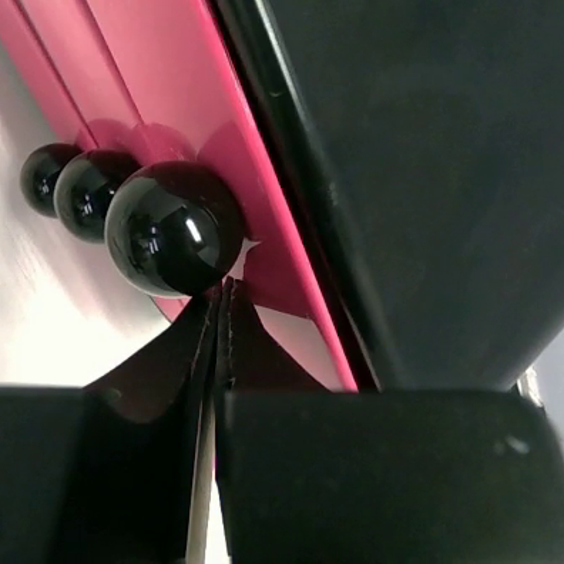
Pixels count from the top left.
Side to side, the width of the top knob near x=174, y=231 is about 30 mm.
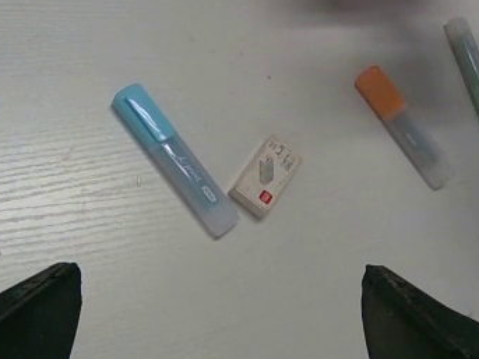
Side to side, the width of the blue marker near x=173, y=158 is about 25 mm.
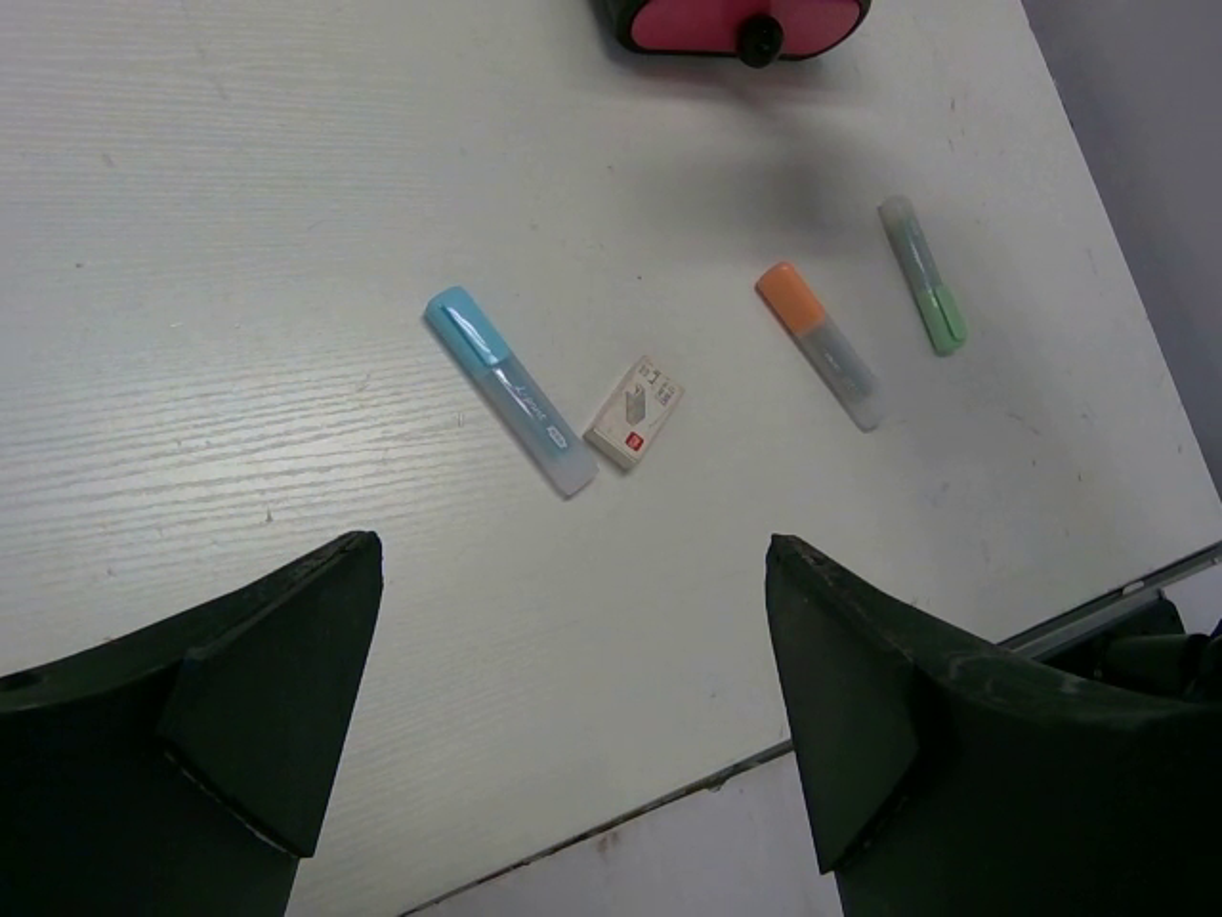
Side to side, the width of the light blue pen near x=506, y=392 is about 25 mm.
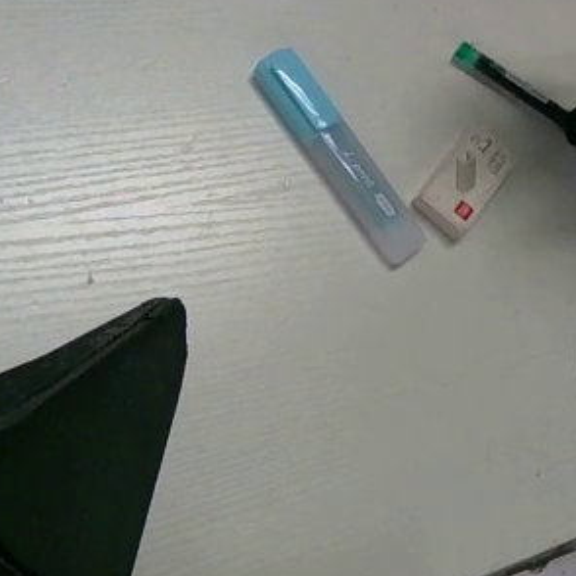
Side to side, the width of the light blue marker near x=337, y=155 is about 25 mm.
